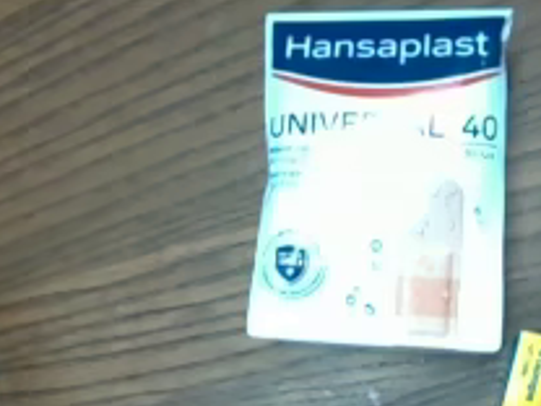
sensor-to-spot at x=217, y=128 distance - 32.1 cm
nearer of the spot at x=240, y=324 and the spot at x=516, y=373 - the spot at x=516, y=373
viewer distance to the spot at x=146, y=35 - 33.5 cm
